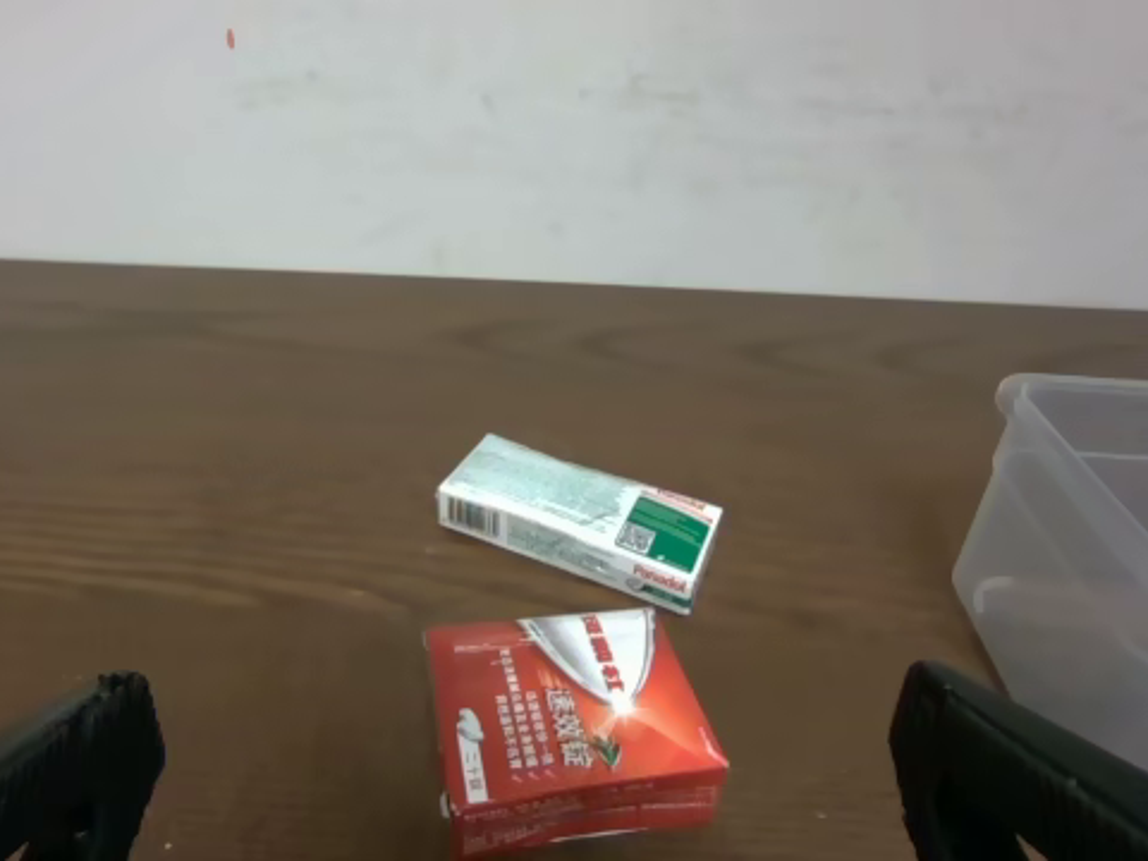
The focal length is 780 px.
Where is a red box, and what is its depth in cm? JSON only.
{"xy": [579, 749], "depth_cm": 23.3}
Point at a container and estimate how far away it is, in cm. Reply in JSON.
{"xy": [1110, 572], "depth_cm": 23.8}
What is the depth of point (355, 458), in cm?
41.3
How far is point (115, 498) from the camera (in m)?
0.378
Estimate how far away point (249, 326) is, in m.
0.534
